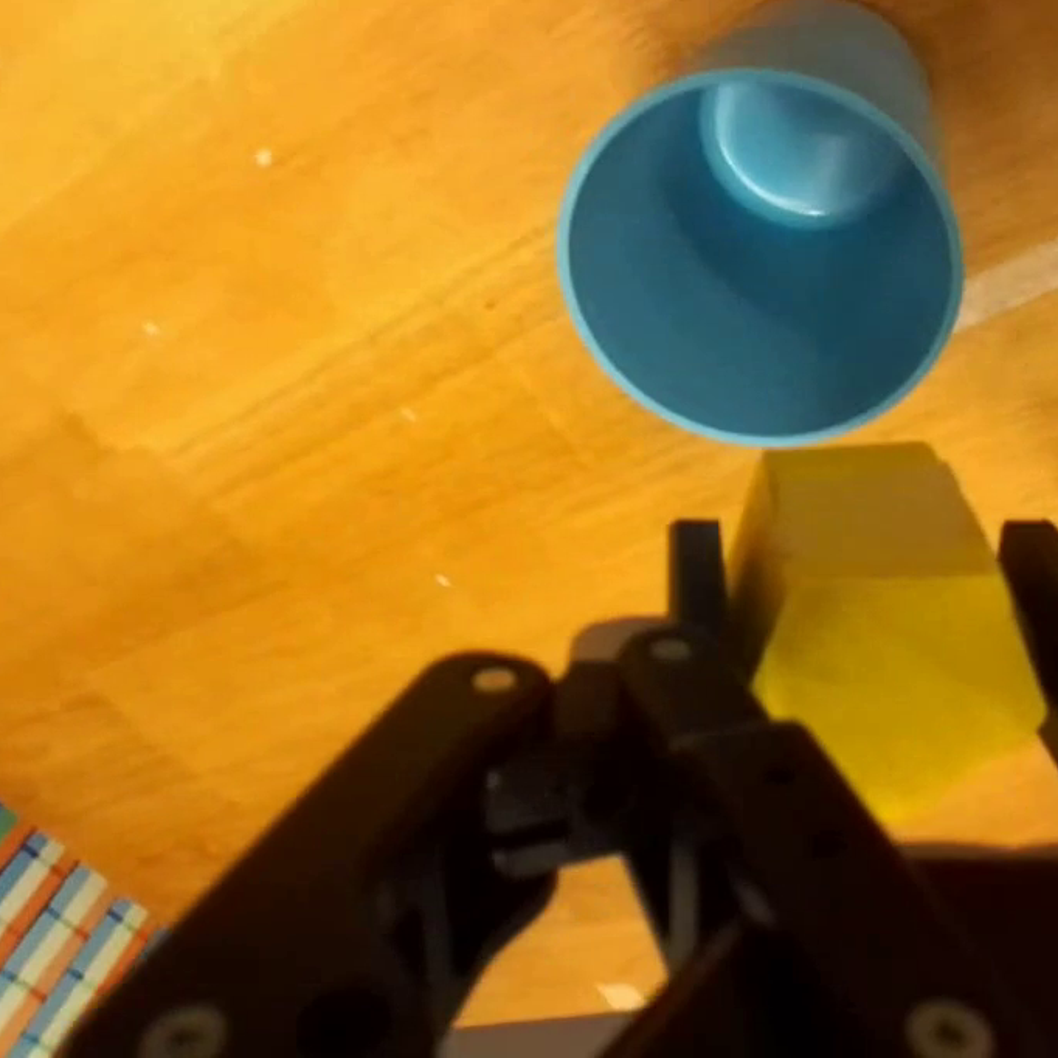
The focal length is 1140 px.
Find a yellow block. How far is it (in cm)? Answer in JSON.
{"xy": [872, 605], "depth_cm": 13.5}
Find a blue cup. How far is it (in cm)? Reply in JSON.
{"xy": [762, 256], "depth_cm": 27.3}
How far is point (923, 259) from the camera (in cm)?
22.8
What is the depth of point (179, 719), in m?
0.507
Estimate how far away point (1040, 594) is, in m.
0.151
